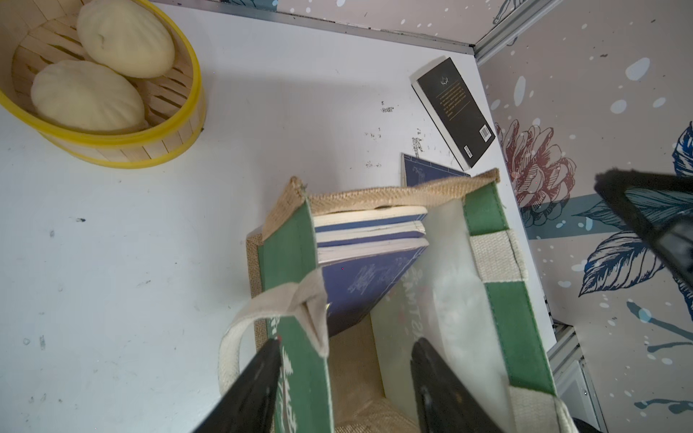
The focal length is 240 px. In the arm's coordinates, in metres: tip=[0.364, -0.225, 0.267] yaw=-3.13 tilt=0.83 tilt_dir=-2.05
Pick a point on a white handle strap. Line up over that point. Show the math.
White handle strap: at (294, 300)
Spot straight below the gripper: (326, 338)
Error right in the image ~ -0.013 m
Error up in the image ~ 0.016 m
Image right, in the arm's axes = (cos(yaw), sin(yaw)) = (cos(-3.13), sin(-3.13)) = (-1.000, -0.012)
Image up, in the arm's axes = (-sin(yaw), cos(yaw)) = (0.012, -1.000)
Move = error right * image right + error up * image up = -0.013 * (-1.000, -0.012) + 0.016 * (0.012, -1.000) = (0.013, -0.016) m
Target = tip + move = (0.364, -0.225) + (0.013, -0.016) = (0.377, -0.241) m
Distance to move = sqrt(0.013**2 + (-0.016)**2) = 0.021 m
Lined up before the move (within 0.02 m)? 0.021 >= 0.02, so no
